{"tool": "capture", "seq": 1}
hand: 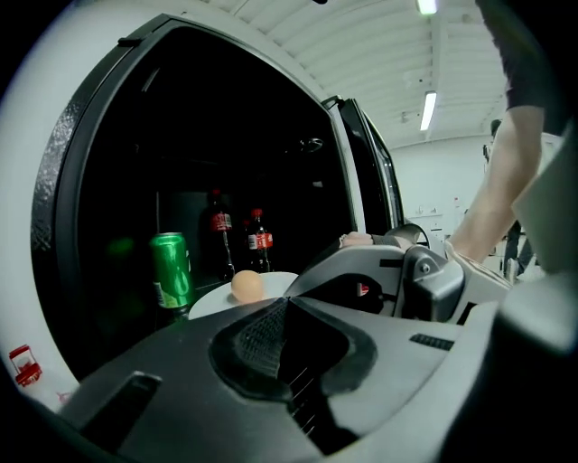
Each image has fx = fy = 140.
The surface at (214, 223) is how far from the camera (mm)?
305mm
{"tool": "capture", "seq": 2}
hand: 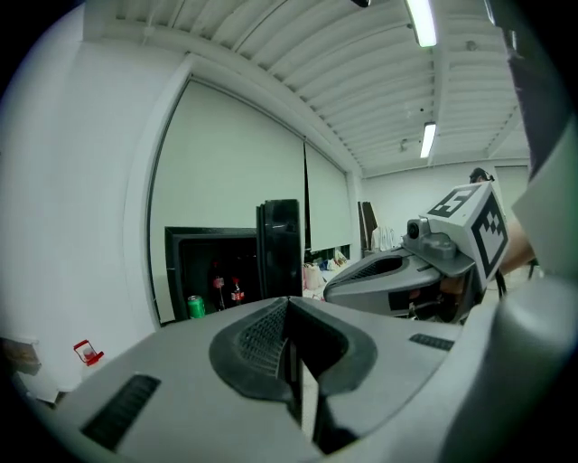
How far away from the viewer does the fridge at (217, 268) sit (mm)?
625mm
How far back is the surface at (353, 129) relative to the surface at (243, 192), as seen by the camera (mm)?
864mm
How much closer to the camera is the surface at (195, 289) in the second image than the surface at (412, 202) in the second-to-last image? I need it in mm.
2242mm
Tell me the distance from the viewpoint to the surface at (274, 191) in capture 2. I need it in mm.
1489mm
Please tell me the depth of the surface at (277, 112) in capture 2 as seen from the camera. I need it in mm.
1442mm
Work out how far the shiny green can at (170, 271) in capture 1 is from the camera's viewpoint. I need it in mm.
161mm
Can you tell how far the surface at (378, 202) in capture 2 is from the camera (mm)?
3489mm
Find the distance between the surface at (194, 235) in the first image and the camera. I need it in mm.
303mm
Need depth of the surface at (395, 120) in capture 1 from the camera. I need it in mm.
2080mm
